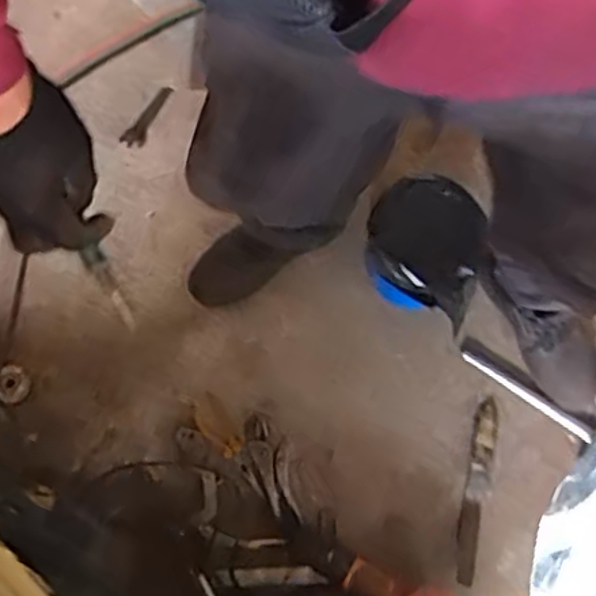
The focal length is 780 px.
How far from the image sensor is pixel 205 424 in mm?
1376

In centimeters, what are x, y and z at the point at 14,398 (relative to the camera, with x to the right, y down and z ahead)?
(-50.7, 18.0, 139.3)

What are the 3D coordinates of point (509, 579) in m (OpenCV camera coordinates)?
(0.358, 0.475, 1.296)

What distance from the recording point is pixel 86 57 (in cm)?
157.2

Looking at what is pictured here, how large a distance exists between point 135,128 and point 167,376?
502 mm

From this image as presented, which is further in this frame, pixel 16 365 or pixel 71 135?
pixel 16 365

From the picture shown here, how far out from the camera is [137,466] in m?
1.346

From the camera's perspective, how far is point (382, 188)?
144.3 cm

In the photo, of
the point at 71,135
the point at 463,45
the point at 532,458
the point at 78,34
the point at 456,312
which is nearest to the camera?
the point at 463,45

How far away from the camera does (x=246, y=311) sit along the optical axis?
144.2 cm

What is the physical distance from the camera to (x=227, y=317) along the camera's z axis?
143.7cm

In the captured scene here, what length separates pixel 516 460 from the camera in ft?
4.446

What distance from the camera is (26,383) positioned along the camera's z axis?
1403 millimetres

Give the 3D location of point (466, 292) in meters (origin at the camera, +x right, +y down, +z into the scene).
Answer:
(0.268, -0.008, 1.237)

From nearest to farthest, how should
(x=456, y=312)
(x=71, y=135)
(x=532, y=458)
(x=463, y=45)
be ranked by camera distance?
(x=463, y=45) → (x=71, y=135) → (x=456, y=312) → (x=532, y=458)

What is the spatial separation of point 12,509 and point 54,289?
408 millimetres

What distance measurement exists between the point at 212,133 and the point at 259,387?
65.3 cm

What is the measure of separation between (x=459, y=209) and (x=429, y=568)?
59.4cm

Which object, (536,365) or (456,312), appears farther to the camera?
(536,365)

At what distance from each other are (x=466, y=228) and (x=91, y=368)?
70.8 cm

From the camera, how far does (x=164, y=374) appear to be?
1.410 meters

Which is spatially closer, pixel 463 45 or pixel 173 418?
pixel 463 45

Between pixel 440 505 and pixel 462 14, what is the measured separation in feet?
3.549
